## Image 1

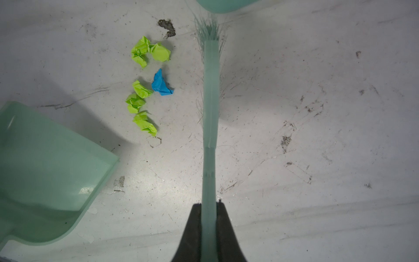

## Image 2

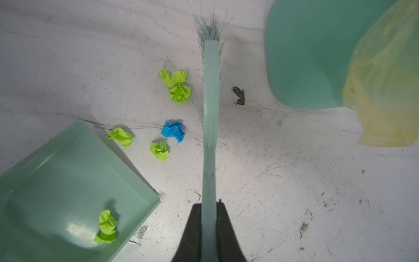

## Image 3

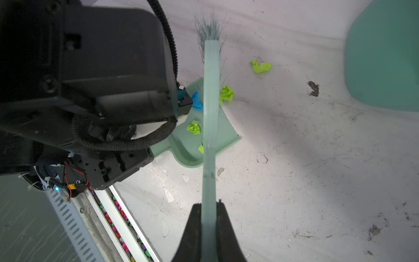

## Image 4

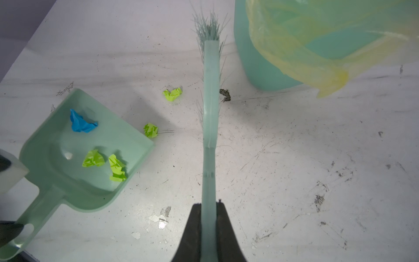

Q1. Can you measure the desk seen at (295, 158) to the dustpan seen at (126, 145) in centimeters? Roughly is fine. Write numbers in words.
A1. thirty centimetres

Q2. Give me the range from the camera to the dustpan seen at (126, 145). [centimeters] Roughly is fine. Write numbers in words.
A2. twenty-four centimetres

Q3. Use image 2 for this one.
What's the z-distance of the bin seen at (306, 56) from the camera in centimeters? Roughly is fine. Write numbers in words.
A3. seventeen centimetres

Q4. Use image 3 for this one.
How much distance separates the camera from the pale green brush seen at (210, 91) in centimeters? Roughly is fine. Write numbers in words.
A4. nine centimetres

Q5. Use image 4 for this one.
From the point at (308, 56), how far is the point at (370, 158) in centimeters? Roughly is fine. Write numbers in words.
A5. twenty-six centimetres

